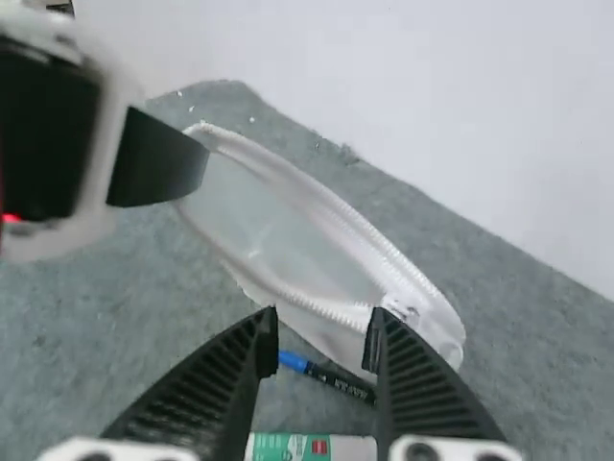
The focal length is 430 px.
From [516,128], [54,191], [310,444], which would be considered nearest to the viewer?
[54,191]

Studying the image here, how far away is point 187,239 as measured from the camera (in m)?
0.400

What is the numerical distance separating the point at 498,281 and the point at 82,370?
34.8 centimetres

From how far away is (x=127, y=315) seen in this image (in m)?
0.337

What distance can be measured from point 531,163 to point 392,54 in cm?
18.6

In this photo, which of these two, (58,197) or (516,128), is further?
(516,128)

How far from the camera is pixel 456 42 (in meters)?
0.426

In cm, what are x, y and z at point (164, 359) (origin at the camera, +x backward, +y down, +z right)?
(-31.4, 9.3, -10.9)

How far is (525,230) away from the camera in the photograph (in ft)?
1.460

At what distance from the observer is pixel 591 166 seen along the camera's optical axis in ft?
1.288

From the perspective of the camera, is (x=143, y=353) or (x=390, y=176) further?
(x=390, y=176)

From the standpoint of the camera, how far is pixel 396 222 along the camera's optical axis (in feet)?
1.457

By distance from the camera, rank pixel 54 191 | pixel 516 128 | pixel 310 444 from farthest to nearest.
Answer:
pixel 516 128, pixel 310 444, pixel 54 191

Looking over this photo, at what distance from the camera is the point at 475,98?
0.435m

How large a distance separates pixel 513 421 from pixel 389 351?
244mm

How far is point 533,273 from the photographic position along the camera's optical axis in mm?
412

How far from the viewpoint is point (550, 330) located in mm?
361

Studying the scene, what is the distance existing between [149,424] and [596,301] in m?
0.430

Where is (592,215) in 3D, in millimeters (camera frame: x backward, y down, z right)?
(-409, -15, 261)

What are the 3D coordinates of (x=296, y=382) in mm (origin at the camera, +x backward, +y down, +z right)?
(-310, 108, -13)

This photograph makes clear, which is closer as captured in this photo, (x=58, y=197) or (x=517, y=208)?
(x=58, y=197)

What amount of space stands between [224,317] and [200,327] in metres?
0.019

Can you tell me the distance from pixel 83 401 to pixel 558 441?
0.318m
